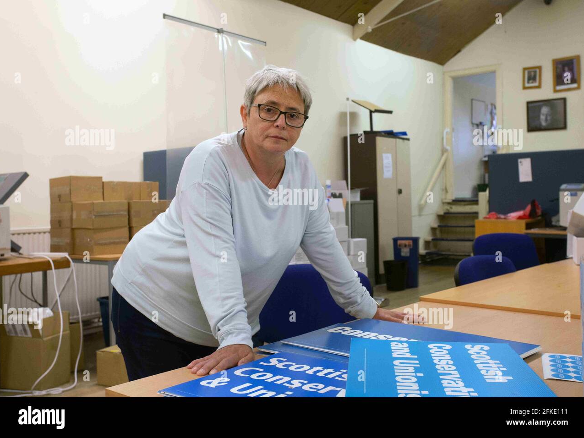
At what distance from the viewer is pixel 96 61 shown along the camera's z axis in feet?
15.3

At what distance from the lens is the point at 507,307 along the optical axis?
1798 millimetres

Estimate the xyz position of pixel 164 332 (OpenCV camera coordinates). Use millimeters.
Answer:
(-346, 307, 1486)

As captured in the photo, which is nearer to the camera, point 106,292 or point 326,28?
point 106,292

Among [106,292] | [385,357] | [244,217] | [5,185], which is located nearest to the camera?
[385,357]

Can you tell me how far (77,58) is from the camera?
14.9ft

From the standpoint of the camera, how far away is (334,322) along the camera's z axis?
184 cm

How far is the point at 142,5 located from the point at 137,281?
418 centimetres

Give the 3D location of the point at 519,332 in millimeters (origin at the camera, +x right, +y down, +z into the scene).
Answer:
(610, 304, 1469)

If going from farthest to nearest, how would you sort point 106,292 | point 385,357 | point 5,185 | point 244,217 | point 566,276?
point 106,292
point 5,185
point 566,276
point 244,217
point 385,357

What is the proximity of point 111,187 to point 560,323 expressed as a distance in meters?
3.15

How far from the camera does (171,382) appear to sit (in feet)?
3.37

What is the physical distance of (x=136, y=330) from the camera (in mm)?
1504

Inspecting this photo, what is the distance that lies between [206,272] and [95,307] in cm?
371

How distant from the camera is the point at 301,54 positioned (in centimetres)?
666

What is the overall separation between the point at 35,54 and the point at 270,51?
2.75 metres

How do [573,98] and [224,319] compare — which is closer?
[224,319]

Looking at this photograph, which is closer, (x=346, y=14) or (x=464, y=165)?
(x=346, y=14)

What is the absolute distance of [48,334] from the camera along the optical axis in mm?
3245

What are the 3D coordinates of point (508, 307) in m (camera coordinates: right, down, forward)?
(0.71, 0.29, 1.80)

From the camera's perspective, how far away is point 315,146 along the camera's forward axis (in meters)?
6.84

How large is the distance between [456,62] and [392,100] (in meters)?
1.95

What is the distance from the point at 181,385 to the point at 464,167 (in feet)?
32.6
